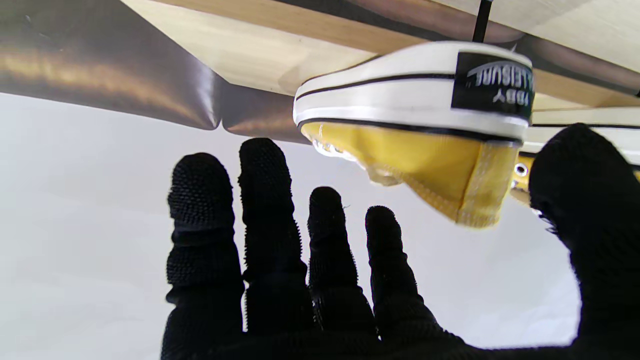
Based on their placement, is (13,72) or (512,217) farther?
(512,217)

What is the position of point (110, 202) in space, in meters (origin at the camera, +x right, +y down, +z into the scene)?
(-0.238, 0.027, 0.298)

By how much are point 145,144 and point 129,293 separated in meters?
0.171

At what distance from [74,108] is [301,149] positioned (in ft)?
0.800

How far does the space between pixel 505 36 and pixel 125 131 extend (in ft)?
1.597

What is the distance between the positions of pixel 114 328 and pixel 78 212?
5.44 inches

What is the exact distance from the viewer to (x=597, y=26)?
31.2cm

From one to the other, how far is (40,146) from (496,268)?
587 millimetres

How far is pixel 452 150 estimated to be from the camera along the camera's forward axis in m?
0.109

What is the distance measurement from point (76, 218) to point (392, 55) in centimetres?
35.7

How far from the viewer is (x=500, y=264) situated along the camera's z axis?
0.407 m

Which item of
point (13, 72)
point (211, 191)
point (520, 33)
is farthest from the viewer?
point (520, 33)

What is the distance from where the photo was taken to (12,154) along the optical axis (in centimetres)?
27.1

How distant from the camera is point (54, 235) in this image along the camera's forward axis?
28.6 centimetres

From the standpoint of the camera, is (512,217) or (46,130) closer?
(46,130)

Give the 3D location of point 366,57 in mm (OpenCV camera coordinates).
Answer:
(18, -56, 126)

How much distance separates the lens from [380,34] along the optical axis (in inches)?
4.81

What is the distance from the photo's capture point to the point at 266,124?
0.323 metres

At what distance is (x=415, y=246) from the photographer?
379 millimetres

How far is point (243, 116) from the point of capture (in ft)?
1.043

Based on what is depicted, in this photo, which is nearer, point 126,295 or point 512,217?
point 126,295

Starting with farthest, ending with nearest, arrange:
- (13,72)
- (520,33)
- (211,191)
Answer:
(520,33), (13,72), (211,191)

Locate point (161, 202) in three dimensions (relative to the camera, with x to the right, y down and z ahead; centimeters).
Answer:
(-18.9, 2.8, 31.0)
